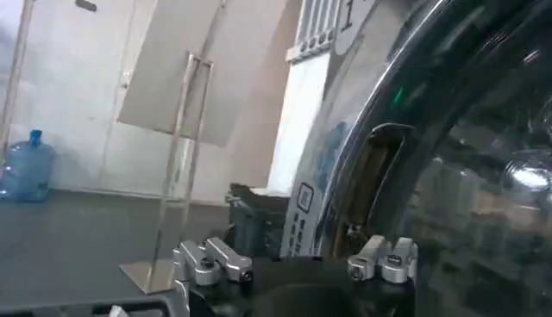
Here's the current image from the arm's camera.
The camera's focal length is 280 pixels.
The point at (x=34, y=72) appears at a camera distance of 7.6 ft.
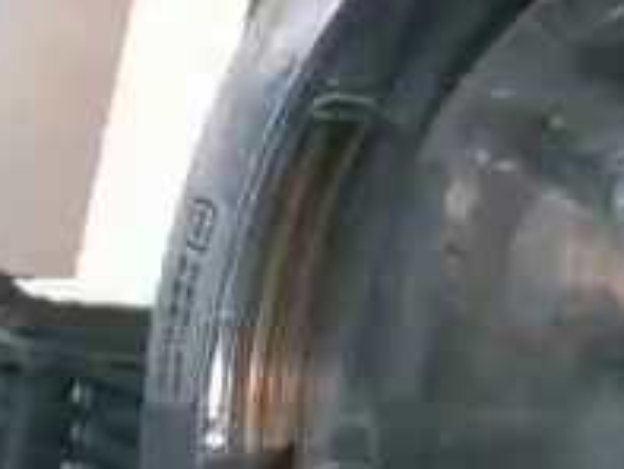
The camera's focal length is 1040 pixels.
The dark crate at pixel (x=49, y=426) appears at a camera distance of 5.4 ft.
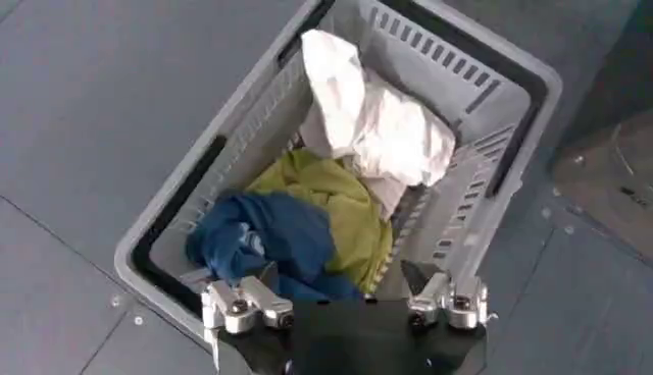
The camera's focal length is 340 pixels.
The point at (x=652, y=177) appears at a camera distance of 1.5 ft.
